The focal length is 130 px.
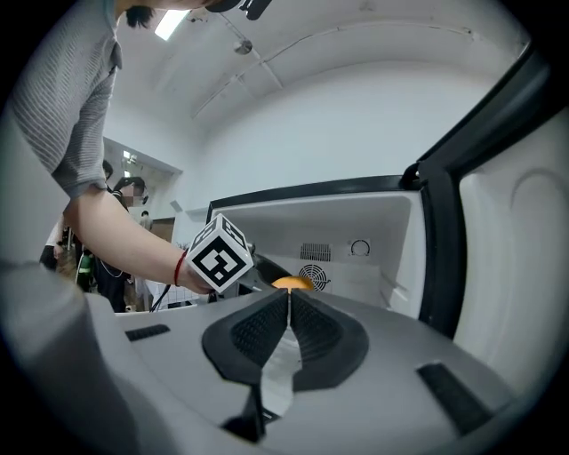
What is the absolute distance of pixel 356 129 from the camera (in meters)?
0.80

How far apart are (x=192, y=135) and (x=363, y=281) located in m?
3.05

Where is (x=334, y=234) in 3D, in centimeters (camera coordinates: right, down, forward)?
(13.2, 2.8, 35.9)

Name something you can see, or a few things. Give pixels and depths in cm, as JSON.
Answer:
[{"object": "fruit", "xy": [291, 283], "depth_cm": 24.5}]

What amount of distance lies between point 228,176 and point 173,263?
4.890 feet

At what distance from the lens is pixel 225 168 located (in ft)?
4.90

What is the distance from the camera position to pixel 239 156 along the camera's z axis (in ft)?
4.57

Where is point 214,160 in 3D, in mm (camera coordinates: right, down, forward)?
(-1038, -915, 1699)

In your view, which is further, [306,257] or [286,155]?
[286,155]

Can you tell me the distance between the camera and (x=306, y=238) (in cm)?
39.7

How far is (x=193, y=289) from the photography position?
0.580ft

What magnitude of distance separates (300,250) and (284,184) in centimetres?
73.9

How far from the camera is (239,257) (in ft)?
0.53

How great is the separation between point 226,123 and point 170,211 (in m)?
1.80

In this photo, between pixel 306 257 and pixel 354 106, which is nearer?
pixel 306 257

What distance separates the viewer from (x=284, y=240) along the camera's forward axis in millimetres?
431

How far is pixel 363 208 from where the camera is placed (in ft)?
0.55

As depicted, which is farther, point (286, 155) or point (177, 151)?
point (177, 151)
